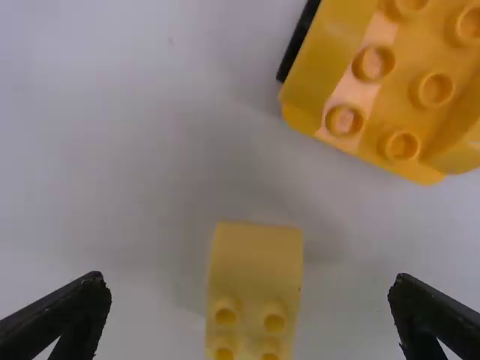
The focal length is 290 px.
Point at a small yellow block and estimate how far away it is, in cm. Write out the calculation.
Pixel: (257, 259)
Opposite edges: (207, 290), (301, 295)
Span in the image = √((301 - 207)² + (295 - 290)²) = 94 px
Physical span ≈ 3.0 cm
Distance from the camera = focal length × physical span / span in the image = 290 × 3.0 / 94 = 9.3 cm
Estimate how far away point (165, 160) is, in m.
0.11
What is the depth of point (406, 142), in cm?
7.9
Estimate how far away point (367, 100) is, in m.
0.08
